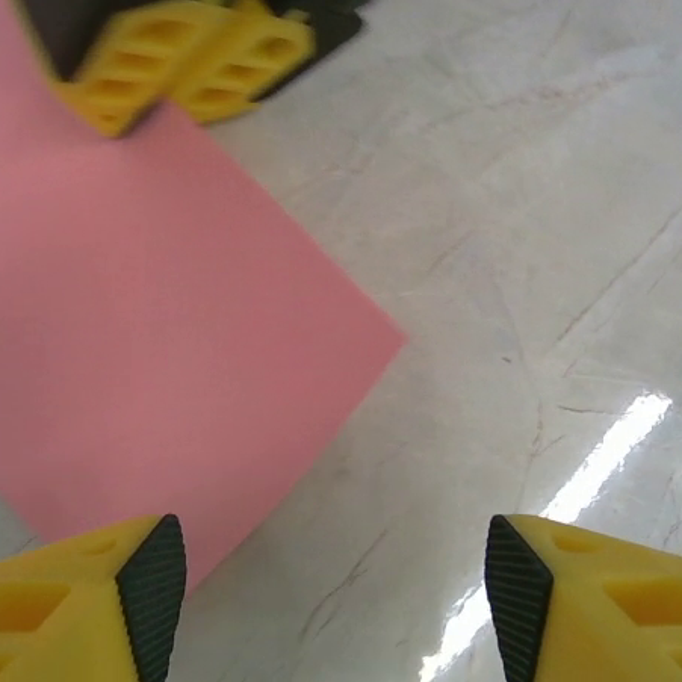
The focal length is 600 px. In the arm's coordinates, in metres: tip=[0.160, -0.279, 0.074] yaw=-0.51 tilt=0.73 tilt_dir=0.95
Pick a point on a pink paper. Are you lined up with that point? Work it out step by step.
Pink paper: at (130, 339)
Where the gripper would land if it went straight down: (310, 525)
Error right in the image ≈ -0.046 m
Error up in the image ≈ 0.046 m
Image right, in the arm's axes = (cos(yaw), sin(yaw)) = (cos(-0.51), sin(-0.51)) = (0.873, -0.488)
Image up, in the arm's axes = (-sin(yaw), cos(yaw)) = (0.488, 0.873)
Move = error right × image right + error up × image up = -0.046 × (0.873, -0.488) + 0.046 × (0.488, 0.873) = (-0.018, 0.063) m
Target = tip + move = (0.160, -0.279) + (-0.018, 0.063) = (0.142, -0.216) m
Length of the move = √((-0.018)² + 0.063²) = 0.066 m
Lined up (within 0.02 m)? 0.066 ≥ 0.02, so no
